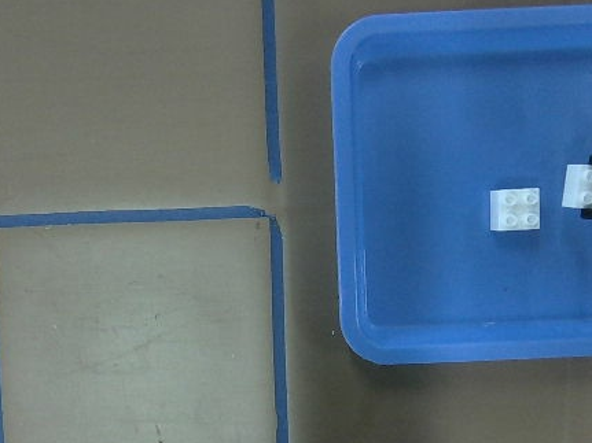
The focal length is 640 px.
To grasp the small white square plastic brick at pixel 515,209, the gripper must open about 4cm.
